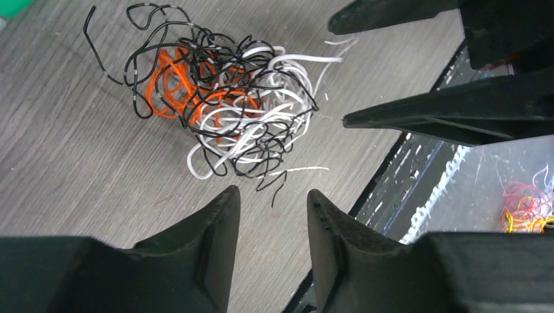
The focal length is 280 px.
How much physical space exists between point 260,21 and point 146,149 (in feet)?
0.42

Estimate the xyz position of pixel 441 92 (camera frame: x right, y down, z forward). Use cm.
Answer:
(7.1, -2.8, 12.2)

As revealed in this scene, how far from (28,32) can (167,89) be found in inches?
3.01

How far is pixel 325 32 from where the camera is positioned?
0.24m

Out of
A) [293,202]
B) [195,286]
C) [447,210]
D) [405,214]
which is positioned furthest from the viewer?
[447,210]

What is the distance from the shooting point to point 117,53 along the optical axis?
17.6 centimetres

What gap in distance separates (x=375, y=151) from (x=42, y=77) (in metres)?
0.29

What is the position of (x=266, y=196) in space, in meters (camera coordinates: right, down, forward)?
(-0.009, 0.035, 0.261)

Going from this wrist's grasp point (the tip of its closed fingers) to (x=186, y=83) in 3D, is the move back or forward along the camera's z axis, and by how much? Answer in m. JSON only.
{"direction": "forward", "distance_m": 0.027}

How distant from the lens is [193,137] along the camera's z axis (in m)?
0.21

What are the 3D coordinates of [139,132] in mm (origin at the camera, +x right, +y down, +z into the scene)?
(-95, -18, 194)

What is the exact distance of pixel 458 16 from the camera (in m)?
0.32

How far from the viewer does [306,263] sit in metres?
0.31

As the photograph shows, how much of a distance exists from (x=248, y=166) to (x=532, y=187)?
60.6 centimetres

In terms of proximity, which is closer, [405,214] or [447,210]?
[405,214]

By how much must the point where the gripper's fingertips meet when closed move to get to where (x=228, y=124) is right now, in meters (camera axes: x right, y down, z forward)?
(-0.030, -0.041, 0.040)

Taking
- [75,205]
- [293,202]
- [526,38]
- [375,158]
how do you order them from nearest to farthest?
[526,38] → [75,205] → [293,202] → [375,158]

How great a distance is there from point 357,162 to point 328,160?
40mm

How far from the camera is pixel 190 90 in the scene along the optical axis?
17.8 cm

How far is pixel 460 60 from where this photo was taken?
343mm

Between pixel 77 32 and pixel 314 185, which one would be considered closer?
pixel 77 32

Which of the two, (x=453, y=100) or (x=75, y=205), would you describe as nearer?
(x=453, y=100)

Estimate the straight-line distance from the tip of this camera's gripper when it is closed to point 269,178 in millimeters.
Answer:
107

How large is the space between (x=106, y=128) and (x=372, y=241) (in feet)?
0.59

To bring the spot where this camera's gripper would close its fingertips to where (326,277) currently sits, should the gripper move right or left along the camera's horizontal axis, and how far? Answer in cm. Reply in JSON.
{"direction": "right", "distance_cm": 1.7}

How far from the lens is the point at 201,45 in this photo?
0.617ft

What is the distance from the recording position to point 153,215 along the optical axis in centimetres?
21.5
